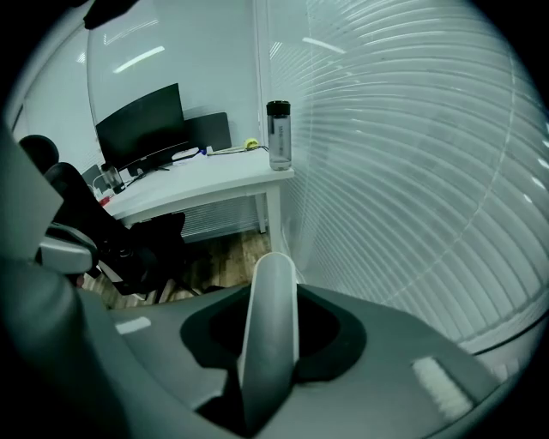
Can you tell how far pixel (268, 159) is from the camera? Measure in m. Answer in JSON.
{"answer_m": 0.536}

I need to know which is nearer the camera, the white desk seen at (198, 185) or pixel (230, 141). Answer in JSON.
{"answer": "white desk seen at (198, 185)"}

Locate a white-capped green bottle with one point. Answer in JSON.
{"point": null}

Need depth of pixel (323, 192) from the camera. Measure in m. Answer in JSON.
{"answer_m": 0.391}

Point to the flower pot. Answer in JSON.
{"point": null}

